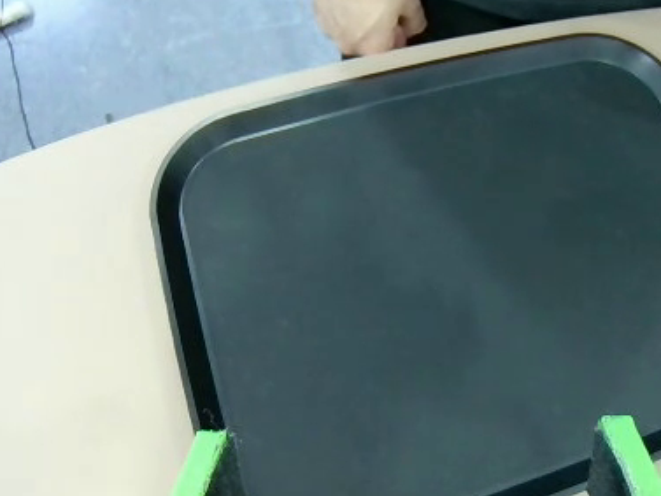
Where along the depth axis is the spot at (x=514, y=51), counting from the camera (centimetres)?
38.5 cm
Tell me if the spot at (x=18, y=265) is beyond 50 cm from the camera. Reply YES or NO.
NO
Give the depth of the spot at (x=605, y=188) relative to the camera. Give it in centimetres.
35.6 cm
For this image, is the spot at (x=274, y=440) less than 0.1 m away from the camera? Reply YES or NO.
NO
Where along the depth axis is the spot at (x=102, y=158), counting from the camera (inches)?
15.3 in
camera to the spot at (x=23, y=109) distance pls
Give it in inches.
58.1 in
